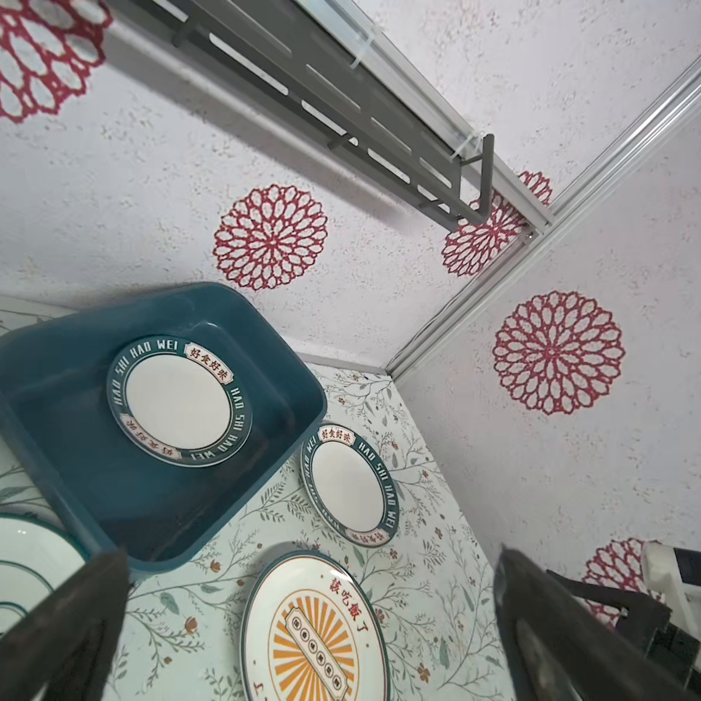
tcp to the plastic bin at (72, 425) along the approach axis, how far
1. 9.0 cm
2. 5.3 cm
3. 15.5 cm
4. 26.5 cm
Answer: 4
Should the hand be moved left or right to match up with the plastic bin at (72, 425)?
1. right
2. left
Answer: 2
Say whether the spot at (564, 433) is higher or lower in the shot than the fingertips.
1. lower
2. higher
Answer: 2
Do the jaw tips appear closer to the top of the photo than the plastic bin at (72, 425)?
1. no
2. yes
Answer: 1
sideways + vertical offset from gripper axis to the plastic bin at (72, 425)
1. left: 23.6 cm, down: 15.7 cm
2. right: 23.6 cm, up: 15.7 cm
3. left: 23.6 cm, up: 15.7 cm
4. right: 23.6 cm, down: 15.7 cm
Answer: 1
